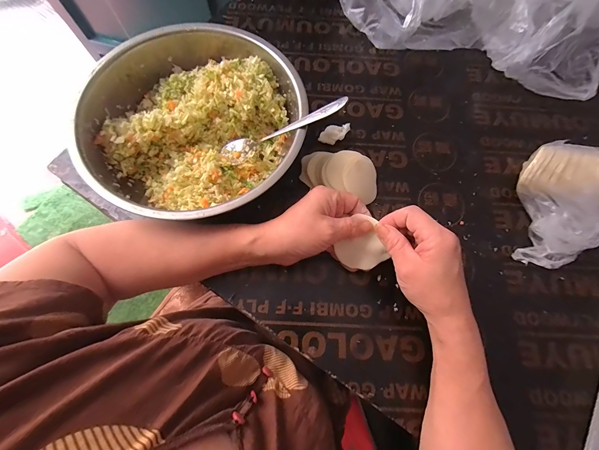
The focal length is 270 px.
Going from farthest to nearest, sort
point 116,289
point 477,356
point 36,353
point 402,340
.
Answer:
point 402,340 > point 116,289 > point 477,356 > point 36,353

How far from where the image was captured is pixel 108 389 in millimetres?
169

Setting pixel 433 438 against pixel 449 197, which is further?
pixel 449 197

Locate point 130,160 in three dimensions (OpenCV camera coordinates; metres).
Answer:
(-0.208, -0.079, 0.331)

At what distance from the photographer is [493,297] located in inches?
12.82

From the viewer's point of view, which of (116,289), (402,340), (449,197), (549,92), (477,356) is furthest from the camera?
(549,92)

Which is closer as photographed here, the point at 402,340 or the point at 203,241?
the point at 203,241

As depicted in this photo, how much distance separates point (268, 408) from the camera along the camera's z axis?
238 mm

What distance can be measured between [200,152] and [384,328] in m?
0.307

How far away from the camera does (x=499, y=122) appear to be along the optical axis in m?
0.403

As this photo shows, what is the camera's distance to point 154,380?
193 millimetres

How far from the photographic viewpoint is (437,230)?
25.4 cm

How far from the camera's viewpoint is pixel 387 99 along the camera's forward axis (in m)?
0.409

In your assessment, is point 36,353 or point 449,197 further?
point 449,197

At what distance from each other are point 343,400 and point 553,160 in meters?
0.469

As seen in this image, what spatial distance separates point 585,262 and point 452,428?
282 millimetres

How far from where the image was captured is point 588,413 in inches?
11.01

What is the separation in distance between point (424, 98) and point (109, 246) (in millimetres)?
459

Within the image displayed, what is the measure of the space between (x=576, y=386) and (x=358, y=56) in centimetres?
51.4

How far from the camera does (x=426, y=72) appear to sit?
1.397 feet

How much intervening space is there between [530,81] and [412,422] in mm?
496

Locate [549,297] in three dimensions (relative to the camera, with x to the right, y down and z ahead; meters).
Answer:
(0.304, 0.089, 0.329)

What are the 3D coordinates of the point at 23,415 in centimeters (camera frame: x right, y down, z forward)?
(-14.4, 9.9, 14.1)
